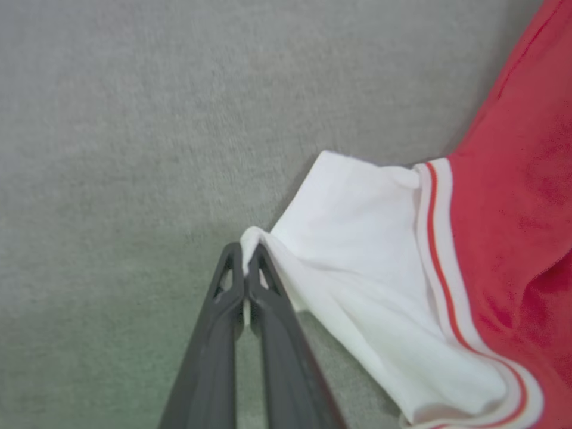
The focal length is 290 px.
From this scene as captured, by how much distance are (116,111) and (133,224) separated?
0.272 ft

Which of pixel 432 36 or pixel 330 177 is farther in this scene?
pixel 432 36

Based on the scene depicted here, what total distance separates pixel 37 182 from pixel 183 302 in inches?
4.69

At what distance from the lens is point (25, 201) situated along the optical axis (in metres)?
0.15

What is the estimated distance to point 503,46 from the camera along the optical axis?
0.24m

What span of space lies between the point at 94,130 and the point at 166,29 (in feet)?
0.34

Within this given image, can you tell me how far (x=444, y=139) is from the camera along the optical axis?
0.20m

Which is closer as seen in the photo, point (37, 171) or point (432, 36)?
point (37, 171)

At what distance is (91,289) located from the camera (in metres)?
0.14

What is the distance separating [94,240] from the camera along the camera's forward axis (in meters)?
0.15

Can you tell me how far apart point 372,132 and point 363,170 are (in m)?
0.03

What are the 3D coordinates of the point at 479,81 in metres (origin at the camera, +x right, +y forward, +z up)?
(0.138, 0.220, 0.095)

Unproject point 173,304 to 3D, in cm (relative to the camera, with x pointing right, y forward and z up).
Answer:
(-5.8, 14.6, -4.7)

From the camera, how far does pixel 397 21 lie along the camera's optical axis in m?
0.24

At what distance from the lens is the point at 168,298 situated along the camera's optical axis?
0.481 ft

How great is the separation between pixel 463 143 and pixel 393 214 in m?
0.07

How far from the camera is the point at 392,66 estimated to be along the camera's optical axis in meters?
0.21

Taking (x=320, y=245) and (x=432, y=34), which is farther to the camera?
(x=432, y=34)

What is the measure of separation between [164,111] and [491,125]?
21.1cm

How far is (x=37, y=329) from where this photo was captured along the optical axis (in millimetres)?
134

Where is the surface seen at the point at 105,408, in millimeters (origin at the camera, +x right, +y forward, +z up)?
(-86, 130, -94)
